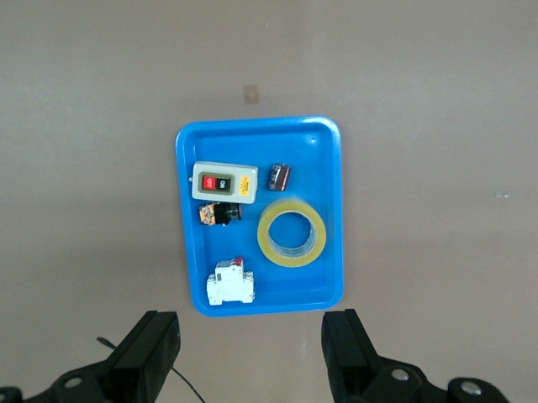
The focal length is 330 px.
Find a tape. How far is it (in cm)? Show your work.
Position in the image: (284, 256)
Edge pixels: (291, 198), (291, 267)
Apparent size = 267 - 198 = 69 px
Physical size ≈ 11.4 cm
Depth = focal length * physical size / apparent size = 330 * 11.4 / 69 = 54.5 cm
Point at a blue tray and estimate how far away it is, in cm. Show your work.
Position in the image: (301, 142)
Edge pixels: (256, 119), (268, 312)
Apparent size = sqrt((268 - 256)^2 + (312 - 119)^2) = 193 px
Physical size ≈ 32.8 cm
Depth = focal length * physical size / apparent size = 330 * 32.8 / 193 = 56.1 cm
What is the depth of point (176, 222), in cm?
56.8
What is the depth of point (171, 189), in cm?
55.8
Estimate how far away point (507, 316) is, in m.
0.62
